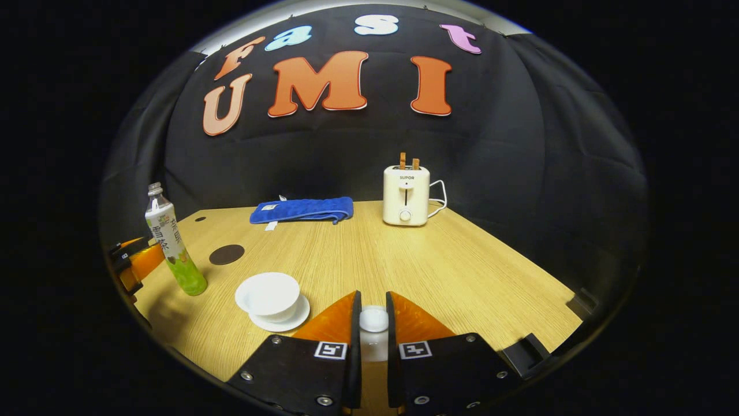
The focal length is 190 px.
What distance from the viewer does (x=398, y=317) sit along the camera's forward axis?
0.342ft

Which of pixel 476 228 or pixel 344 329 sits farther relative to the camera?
pixel 476 228

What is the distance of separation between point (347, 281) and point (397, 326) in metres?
0.21

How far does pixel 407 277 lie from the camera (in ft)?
0.98

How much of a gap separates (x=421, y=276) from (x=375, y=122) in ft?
2.04

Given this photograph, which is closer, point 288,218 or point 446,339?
point 446,339

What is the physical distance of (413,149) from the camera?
68.7 cm

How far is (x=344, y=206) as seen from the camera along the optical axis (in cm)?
64.9

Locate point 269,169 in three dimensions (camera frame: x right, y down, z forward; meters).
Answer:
(-0.405, -0.208, 0.657)

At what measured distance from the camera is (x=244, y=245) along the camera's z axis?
1.299ft

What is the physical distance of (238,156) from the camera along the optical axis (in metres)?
0.61

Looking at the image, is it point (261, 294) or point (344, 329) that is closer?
point (344, 329)

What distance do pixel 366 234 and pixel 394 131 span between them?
1.544ft

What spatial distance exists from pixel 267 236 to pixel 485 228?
843 mm

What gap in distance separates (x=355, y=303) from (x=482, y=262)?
1.033 ft

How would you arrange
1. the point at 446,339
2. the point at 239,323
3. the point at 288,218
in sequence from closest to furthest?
the point at 446,339
the point at 239,323
the point at 288,218

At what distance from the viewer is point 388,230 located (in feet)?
1.64

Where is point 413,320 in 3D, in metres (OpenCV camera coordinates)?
(0.028, 0.078, 0.098)

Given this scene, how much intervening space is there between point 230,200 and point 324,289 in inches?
28.87

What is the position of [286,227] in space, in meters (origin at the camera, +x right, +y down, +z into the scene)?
(-0.251, 0.047, 0.522)

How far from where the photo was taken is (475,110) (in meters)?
0.60

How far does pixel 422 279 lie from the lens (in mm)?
289

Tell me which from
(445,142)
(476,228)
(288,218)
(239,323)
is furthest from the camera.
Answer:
(445,142)
